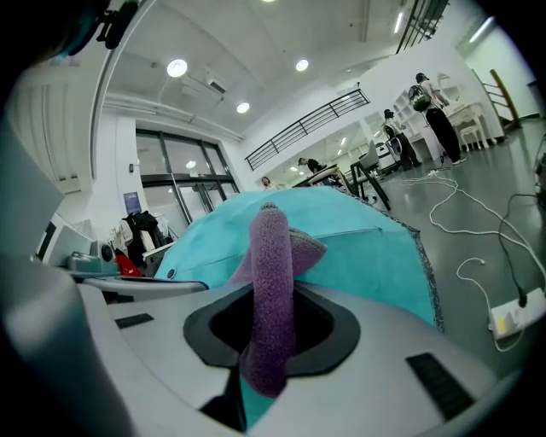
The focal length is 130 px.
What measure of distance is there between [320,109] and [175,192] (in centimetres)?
609.1

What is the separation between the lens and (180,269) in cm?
20.3

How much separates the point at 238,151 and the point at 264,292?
6.804 m

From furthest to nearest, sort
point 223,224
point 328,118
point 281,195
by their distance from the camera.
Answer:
point 328,118 → point 281,195 → point 223,224

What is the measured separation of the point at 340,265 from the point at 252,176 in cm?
630.8

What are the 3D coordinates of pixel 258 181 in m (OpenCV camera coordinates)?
(-0.865, -1.712, 6.130)

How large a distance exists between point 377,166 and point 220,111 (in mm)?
6153

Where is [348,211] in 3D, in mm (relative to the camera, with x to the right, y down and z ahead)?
(156, -11, 255)

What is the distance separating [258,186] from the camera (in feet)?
19.928

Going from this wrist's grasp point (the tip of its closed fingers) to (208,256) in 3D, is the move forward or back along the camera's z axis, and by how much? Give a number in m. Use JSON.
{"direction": "forward", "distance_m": 0.095}

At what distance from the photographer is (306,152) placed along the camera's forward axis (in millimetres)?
5236

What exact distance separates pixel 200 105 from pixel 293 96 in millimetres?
3873

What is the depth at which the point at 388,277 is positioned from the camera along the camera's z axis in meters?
0.139

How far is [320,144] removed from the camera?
4.943 m

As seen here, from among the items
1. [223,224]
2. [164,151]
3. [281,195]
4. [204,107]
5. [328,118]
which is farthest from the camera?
[328,118]

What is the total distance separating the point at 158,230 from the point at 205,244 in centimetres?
237.4

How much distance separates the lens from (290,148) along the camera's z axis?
510.4cm

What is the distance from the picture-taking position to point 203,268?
186 mm

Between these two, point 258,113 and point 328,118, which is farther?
point 258,113

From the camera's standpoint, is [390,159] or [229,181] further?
[229,181]

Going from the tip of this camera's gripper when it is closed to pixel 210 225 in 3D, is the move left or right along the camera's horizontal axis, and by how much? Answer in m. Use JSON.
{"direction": "left", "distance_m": 0.145}

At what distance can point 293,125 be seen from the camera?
4878 millimetres

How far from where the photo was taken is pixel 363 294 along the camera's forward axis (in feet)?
0.428

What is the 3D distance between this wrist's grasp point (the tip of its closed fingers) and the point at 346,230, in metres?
0.146

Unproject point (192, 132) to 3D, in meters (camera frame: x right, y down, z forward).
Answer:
(-3.000, -3.013, 3.673)

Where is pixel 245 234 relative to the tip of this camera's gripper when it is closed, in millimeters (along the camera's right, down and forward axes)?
(-44, -23, 104)
